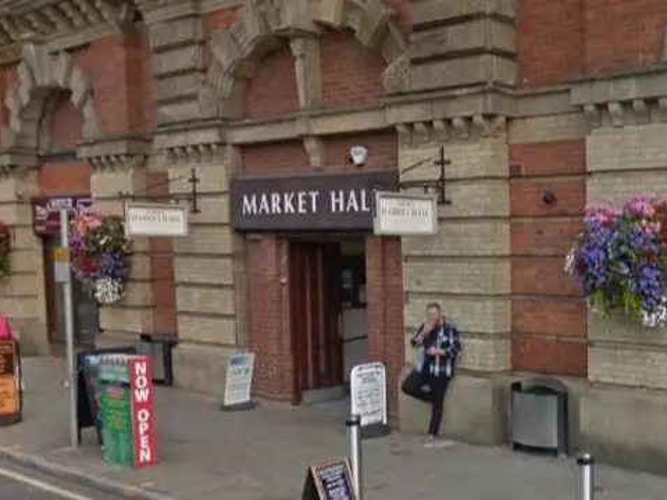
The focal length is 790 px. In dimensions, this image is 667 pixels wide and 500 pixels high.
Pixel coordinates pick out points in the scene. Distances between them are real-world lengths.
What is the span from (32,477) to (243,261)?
4427 millimetres

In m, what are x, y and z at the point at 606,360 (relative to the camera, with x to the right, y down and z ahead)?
(2.77, 1.12, 8.05)

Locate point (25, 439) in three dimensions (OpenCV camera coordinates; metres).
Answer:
(-3.83, 2.36, 9.66)

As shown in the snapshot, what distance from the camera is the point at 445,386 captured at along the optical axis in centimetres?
912

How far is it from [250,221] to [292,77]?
6.97 ft

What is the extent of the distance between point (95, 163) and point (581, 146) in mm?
8763

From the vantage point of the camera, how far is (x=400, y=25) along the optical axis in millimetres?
9439

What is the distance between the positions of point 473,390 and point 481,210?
205 centimetres

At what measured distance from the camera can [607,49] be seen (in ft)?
25.9

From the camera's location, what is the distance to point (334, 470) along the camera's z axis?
5.73 meters

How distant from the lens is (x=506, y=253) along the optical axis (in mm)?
8804

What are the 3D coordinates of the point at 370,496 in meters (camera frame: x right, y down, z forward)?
(0.34, 2.26, 7.21)

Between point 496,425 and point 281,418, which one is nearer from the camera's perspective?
point 496,425

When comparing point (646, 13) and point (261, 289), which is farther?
point (261, 289)

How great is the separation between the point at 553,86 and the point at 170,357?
7.53 metres

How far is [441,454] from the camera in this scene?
8558 mm

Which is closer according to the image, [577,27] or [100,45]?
[577,27]

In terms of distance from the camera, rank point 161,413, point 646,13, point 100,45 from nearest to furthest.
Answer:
point 646,13
point 161,413
point 100,45

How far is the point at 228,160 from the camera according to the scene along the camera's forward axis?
11.5 m

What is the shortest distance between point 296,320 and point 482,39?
15.8 ft

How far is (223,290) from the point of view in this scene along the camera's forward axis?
1169 centimetres

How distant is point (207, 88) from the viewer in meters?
11.5

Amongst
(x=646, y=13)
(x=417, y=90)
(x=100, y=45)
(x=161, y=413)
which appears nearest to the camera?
(x=646, y=13)
